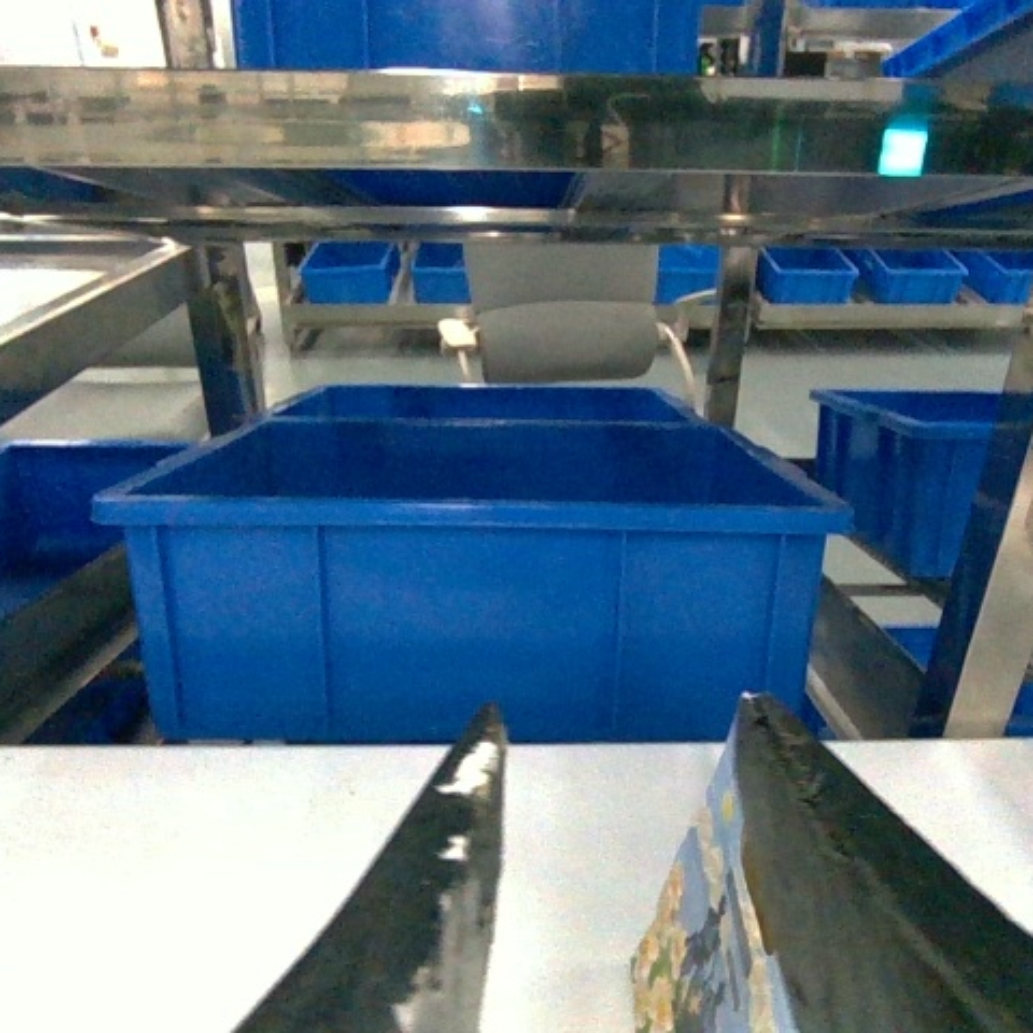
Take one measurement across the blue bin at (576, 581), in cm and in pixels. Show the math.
True size ≈ 42.6 cm
Edge pixels: (134, 581), (816, 581)
Apparent size = 816 - 134 = 682 px
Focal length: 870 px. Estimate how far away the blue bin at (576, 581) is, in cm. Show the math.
Depth = focal length × true size / apparent size = 870 × 42.6 / 682 = 54.3 cm
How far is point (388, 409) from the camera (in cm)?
116.9
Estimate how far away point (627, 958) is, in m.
0.384
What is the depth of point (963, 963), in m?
0.063
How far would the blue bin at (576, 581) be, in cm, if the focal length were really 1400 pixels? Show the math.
Depth = focal length × true size / apparent size = 1400 × 42.6 / 682 = 87.4 cm
